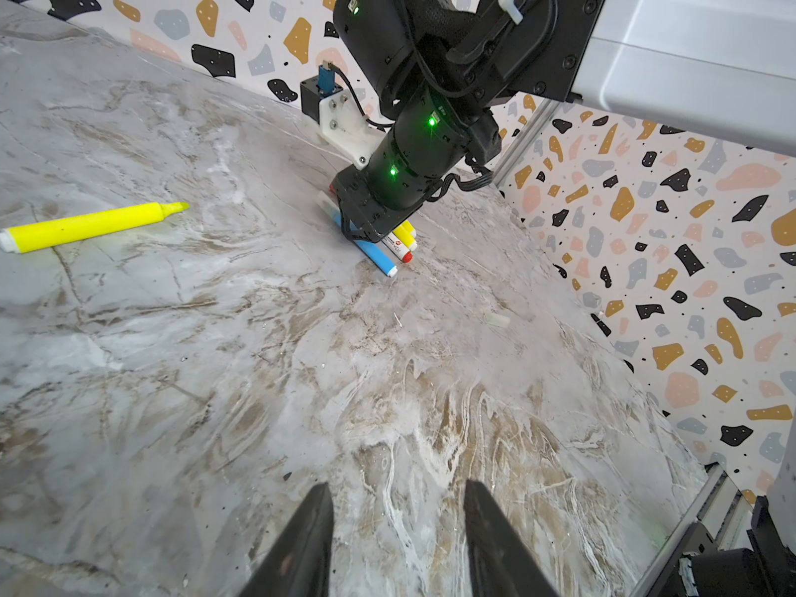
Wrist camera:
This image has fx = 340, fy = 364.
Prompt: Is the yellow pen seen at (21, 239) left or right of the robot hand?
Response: left

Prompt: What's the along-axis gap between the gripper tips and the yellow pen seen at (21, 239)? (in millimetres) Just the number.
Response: 157

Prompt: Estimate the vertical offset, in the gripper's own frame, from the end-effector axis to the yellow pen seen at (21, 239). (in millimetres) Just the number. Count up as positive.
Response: 31

